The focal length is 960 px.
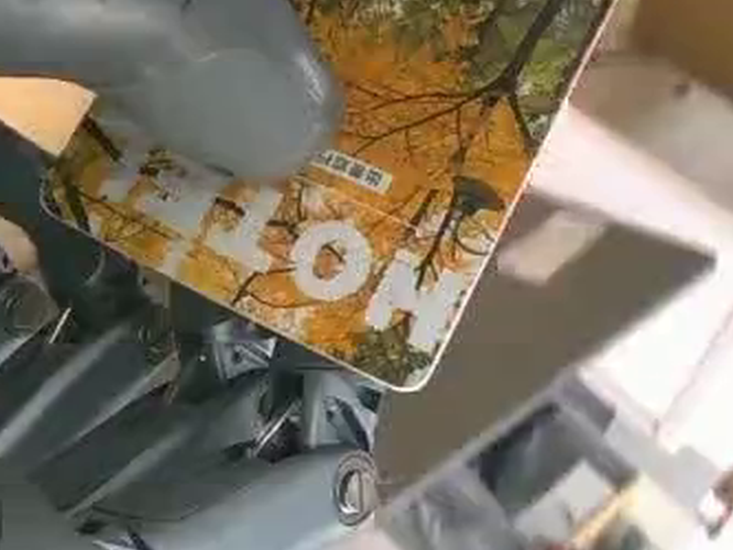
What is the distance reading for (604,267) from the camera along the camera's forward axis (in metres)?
0.462

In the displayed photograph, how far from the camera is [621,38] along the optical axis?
0.803 meters

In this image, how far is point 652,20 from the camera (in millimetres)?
789

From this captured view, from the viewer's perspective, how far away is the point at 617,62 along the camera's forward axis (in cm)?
82.6

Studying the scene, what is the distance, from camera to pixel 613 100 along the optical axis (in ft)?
2.872

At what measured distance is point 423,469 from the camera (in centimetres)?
36.3
